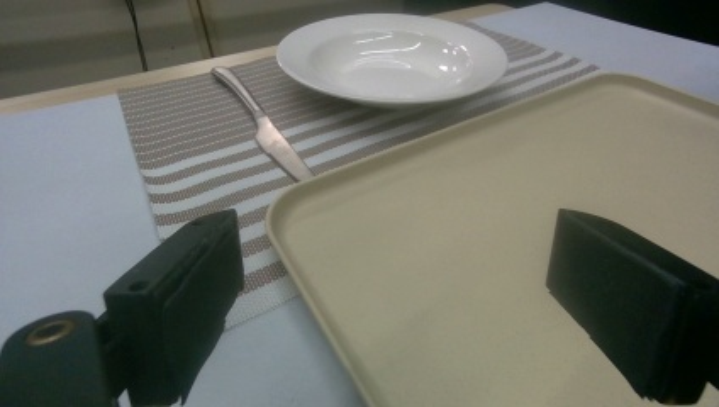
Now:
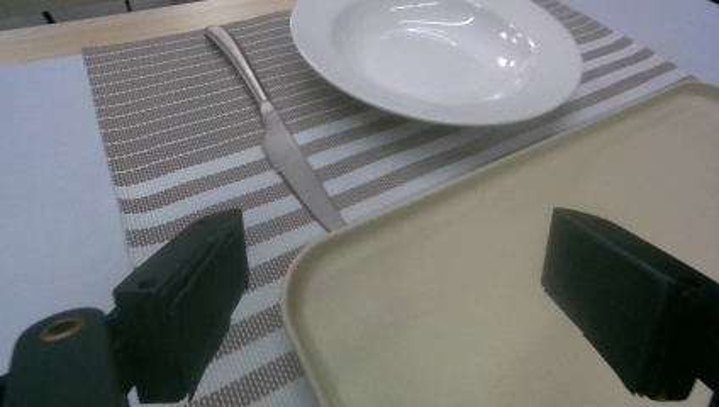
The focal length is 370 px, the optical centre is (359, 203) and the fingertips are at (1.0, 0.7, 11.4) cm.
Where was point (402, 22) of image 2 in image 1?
[365, 53]
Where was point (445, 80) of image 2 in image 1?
[401, 87]
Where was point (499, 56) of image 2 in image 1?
[443, 65]
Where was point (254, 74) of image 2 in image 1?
[250, 95]
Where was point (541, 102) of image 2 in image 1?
[478, 85]
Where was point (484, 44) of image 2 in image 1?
[431, 60]
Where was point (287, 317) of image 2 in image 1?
[273, 237]
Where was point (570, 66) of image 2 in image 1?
[499, 61]
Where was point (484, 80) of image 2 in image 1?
[433, 83]
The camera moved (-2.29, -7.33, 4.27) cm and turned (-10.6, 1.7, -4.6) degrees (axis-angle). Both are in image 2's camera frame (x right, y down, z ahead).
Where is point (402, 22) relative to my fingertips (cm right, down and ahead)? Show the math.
Same point in image 1: (365, 53)
Lens distortion: small
Corrected for the turn = (365, 53) rotated by (10.6, -1.7, 4.6) degrees = (370, -33)
Disparity in y = -33 - 22 = -55 px
Pixels from centre = -33 - 203 = -236 px
Depth = (focal length * move down - pixels from centre * move ahead) / disparity = (370 * (-7.33) - (-236) * 4.27) / (-55) = (-2712.1 - (-1007.72)) / (-55) = -1704.38 / (-55) = 31.0 cm
Right of the camera = (x - centre x) * depth / focal length = (402 - 359) * 31.0 / 370 = 3.6 cm
Down from the camera = (y - centre y) * depth / focal length = (22 - 203) * 31.0 / 370 = -15.2 cm
From the fingertips = (right, down, depth) - fingertips = (3.6, -15.2, 31.0) - (1.0, 0.7, 11.4) = (2.6, -15.9, 19.6) cm
Between the fingers? no
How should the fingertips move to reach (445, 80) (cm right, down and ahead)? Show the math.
Same point in image 1: (401, 87)
Lens distortion: small
Corrected for the turn = (401, 87) rotated by (10.6, -1.7, 4.6) degrees = (406, 11)
Disparity in y = 11 - 80 = -69 px
Pixels from centre = 11 - 203 = -192 px
Depth = (focal length * move down - pixels from centre * move ahead) / disparity = (370 * (-7.33) - (-192) * 4.27) / (-69) = (-2712.1 - (-819.84)) / (-69) = -1892.26 / (-69) = 27.4 cm
Right of the camera = (x - centre x) * depth / focal length = (445 - 359) * 27.4 / 370 = 6.4 cm
Down from the camera = (y - centre y) * depth / focal length = (80 - 203) * 27.4 / 370 = -9.1 cm
From the fingertips = (right, down, depth) - fingertips = (6.4, -9.1, 27.4) - (1.0, 0.7, 11.4) = (5.4, -9.8, 16.0) cm
Between the fingers? no
